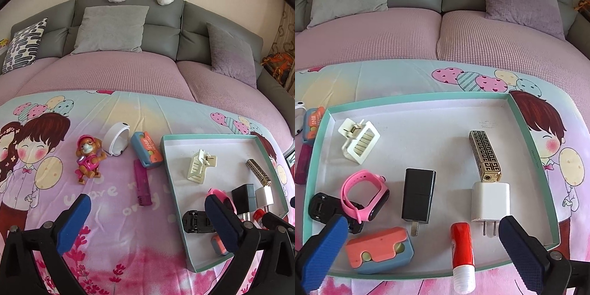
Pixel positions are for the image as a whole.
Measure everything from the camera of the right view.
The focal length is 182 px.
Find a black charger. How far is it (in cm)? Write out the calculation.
Location: (418, 194)
Endpoints: (402, 201), (431, 204)
Apparent size = √((431 − 402)² + (204 − 201)²) = 29 px
Real size ≈ 2.7 cm
Depth = focal length × real size ÷ apparent size = 182 × 2.7 ÷ 29 = 16.9 cm
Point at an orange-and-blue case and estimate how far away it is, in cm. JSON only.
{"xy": [378, 250], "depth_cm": 16.7}
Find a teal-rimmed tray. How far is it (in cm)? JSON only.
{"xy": [521, 120], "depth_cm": 23.0}
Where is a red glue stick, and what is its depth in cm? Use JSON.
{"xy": [462, 252], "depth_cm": 14.7}
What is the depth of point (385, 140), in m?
0.247
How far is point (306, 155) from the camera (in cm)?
24.3
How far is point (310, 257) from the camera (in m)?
0.065
